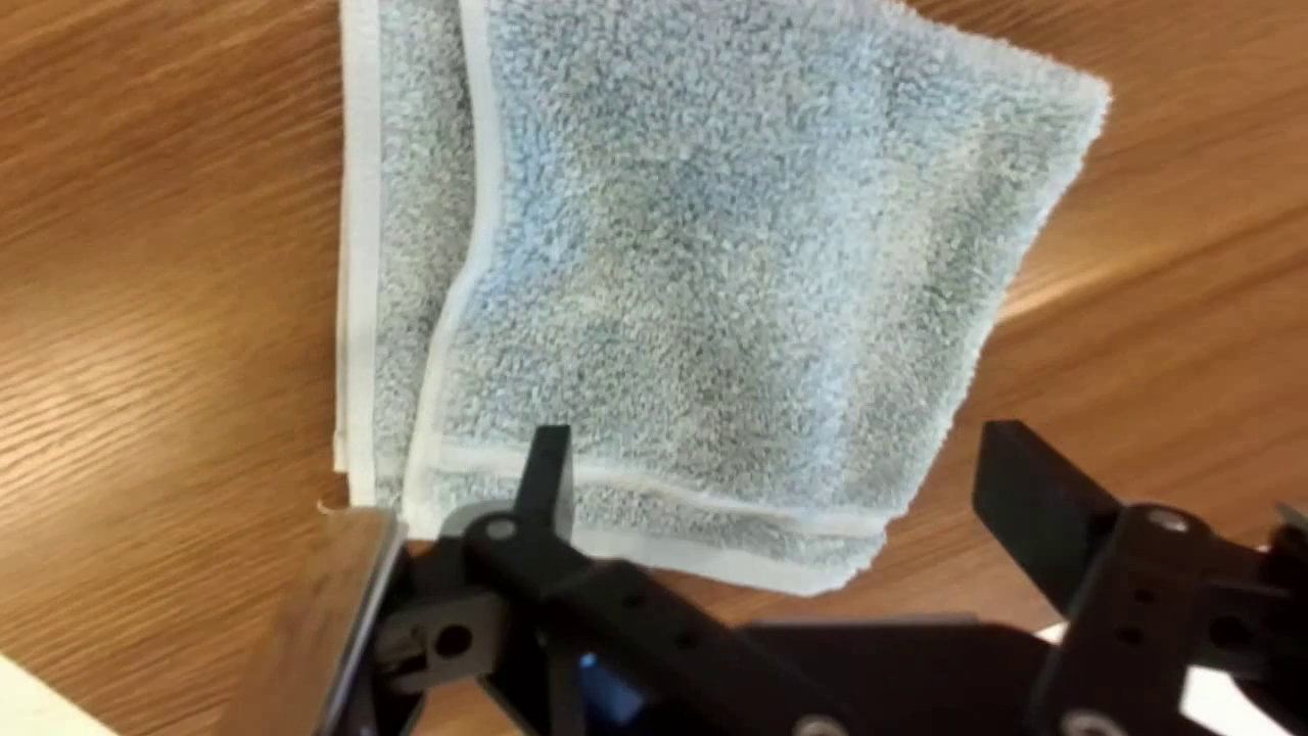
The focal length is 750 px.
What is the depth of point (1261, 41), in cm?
20.8
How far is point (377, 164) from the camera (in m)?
0.18
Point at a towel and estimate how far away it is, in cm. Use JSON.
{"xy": [779, 170], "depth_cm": 19.1}
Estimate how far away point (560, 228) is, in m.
0.19
